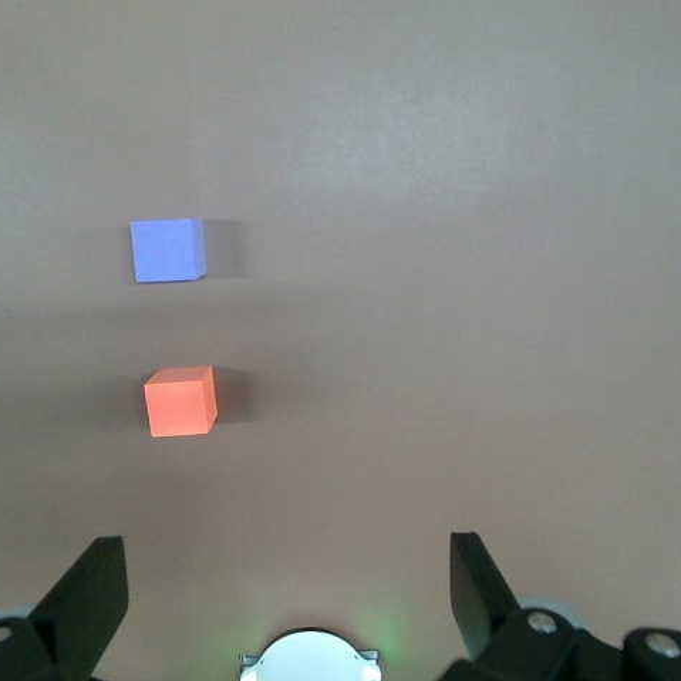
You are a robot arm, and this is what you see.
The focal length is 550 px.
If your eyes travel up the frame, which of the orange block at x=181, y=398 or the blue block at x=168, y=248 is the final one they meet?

the blue block

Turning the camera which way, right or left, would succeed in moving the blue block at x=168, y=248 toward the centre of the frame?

left

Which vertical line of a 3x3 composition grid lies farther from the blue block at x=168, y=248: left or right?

right

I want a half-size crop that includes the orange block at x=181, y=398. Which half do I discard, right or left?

right

